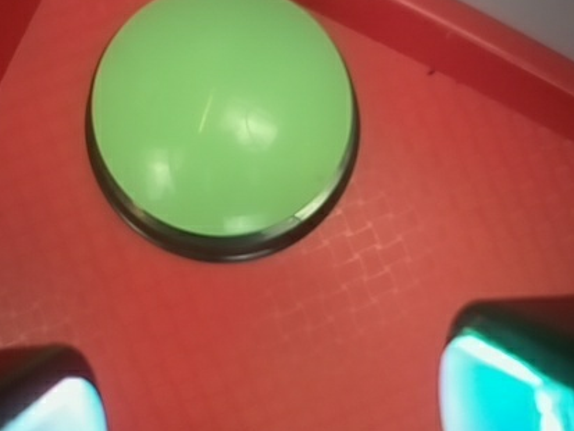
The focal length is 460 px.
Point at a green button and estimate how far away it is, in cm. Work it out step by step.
Pixel: (221, 113)
Edge pixels: (88, 120), (356, 120)
Apparent span = 356 − 88 = 268 px
Actual span ≈ 7.1 cm
Distance = focal length × actual span / apparent span = 460 × 7.1 / 268 = 12.2 cm
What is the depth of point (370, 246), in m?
0.157
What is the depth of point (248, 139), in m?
0.118
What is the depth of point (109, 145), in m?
0.118
